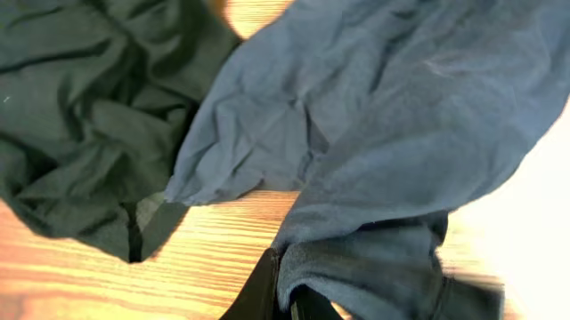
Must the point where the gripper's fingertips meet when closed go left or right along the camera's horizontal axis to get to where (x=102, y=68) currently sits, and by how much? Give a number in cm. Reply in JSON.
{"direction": "left", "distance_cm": 13.7}

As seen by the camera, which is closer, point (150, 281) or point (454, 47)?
point (454, 47)

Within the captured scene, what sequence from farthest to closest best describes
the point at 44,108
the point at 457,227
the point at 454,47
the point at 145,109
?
1. the point at 457,227
2. the point at 454,47
3. the point at 145,109
4. the point at 44,108

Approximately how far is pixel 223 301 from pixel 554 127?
43.5 cm

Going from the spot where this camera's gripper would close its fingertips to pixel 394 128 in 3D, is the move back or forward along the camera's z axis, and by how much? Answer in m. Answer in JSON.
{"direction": "forward", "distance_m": 0.158}

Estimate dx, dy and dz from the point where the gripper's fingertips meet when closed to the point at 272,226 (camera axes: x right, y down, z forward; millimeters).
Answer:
(-14, 42, 240)

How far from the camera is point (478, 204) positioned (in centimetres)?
33.4

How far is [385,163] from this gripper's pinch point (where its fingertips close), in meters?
0.172

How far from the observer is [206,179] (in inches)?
11.75

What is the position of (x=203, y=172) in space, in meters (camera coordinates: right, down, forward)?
(-0.084, 0.013, 0.296)

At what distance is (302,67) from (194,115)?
0.119m

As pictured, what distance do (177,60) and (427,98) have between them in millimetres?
228

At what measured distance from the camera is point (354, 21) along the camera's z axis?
29.3cm

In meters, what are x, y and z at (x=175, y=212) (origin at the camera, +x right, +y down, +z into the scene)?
(-0.127, 0.059, 0.330)

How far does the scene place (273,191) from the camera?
332mm

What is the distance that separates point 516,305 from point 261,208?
32.8cm

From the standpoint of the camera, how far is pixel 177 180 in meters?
0.285

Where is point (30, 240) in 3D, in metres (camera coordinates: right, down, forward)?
(-0.300, 0.094, 0.336)

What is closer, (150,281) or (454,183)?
(454,183)

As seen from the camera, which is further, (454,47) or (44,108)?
(454,47)

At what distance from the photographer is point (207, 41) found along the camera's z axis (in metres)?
0.285

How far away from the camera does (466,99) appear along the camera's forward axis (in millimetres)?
257

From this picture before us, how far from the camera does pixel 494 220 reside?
0.336 metres

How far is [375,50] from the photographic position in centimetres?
29.0

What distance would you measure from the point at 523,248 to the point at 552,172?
0.096 metres

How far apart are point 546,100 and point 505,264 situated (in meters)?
0.193

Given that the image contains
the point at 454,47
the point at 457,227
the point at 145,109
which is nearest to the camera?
the point at 145,109
